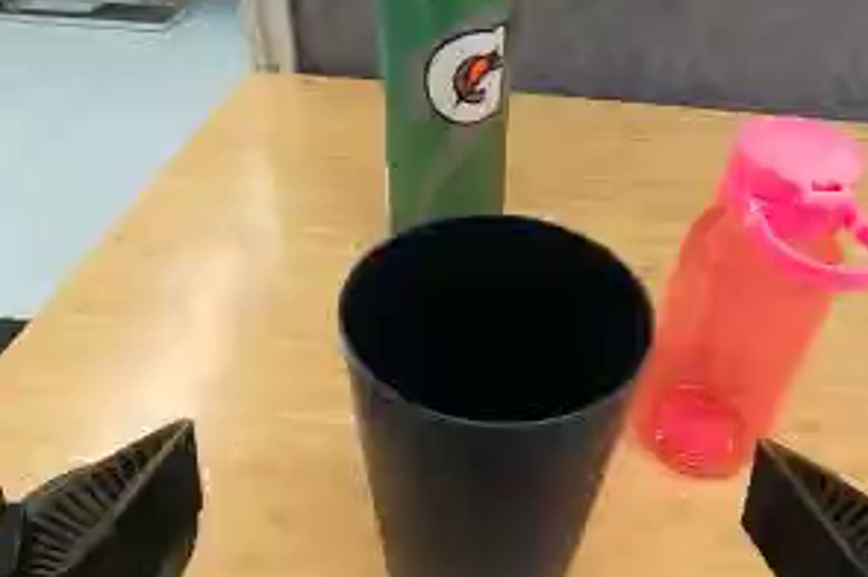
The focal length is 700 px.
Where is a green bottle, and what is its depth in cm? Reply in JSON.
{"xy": [445, 142], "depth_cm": 40.1}
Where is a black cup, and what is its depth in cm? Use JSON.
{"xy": [495, 472], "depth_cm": 18.4}
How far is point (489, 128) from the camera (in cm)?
40.7
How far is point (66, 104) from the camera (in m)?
2.155
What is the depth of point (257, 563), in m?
0.314
